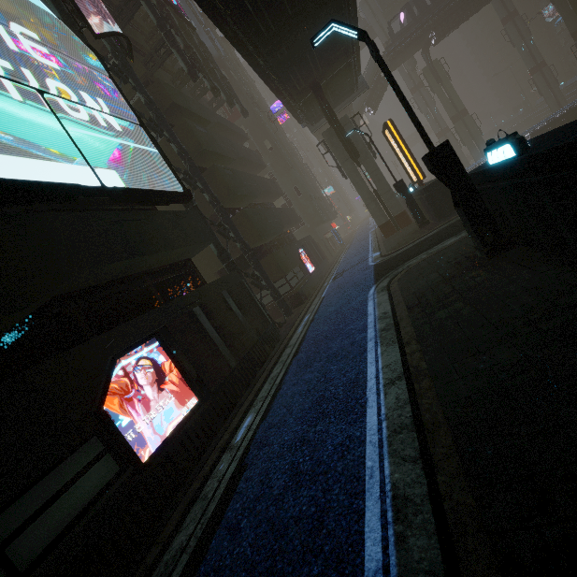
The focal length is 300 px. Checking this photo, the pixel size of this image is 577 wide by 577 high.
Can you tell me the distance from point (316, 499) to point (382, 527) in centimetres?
104

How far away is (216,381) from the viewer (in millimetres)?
8359

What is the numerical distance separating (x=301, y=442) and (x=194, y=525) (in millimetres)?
2084

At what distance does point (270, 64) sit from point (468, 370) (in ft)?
52.7

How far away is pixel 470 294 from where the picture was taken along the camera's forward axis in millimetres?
6362

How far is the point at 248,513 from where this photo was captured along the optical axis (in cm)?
432

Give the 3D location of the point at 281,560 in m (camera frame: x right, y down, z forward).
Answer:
(-0.08, 2.99, 3.34)

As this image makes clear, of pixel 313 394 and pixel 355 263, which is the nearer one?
pixel 313 394

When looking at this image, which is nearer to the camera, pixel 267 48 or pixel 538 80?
pixel 267 48

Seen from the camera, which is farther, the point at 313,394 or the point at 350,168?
the point at 350,168

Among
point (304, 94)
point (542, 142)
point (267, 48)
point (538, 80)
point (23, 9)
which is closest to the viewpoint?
point (542, 142)

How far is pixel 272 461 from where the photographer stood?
16.8 feet

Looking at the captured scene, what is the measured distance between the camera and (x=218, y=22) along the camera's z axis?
37.5 ft

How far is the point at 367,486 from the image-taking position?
354 cm

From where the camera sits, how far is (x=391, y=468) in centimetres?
356

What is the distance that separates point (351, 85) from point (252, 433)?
24857mm

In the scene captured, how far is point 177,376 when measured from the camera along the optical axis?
740cm

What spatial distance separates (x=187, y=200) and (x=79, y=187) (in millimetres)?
4703

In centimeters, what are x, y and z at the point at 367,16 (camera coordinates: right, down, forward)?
(1379, -4716, 5117)

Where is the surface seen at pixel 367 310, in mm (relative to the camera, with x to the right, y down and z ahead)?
(2515, 678, 9584)

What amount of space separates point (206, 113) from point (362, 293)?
56.5ft

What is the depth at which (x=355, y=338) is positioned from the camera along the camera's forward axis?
7.92 metres

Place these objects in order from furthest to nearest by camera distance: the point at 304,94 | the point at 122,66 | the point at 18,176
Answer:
the point at 304,94
the point at 122,66
the point at 18,176
